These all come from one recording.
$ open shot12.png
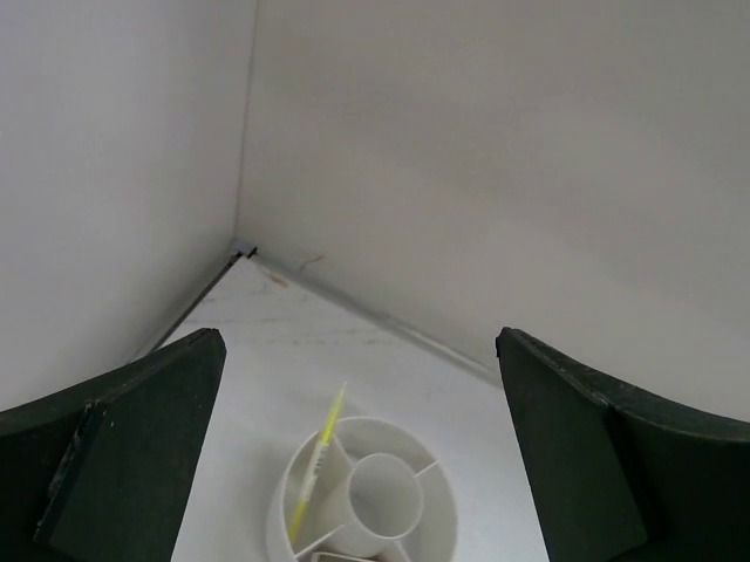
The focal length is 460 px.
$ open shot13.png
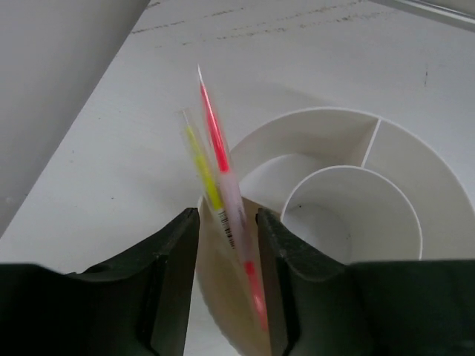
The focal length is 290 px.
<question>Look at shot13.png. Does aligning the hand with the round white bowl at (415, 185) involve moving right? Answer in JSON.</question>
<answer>{"estimate": true}</answer>
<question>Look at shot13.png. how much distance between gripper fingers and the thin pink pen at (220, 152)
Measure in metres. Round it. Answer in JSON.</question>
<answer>{"estimate_m": 0.03}</answer>
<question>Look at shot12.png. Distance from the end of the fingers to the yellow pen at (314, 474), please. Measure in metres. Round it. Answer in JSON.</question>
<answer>{"estimate_m": 0.25}</answer>
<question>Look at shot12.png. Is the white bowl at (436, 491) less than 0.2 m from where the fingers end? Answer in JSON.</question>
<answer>{"estimate": false}</answer>
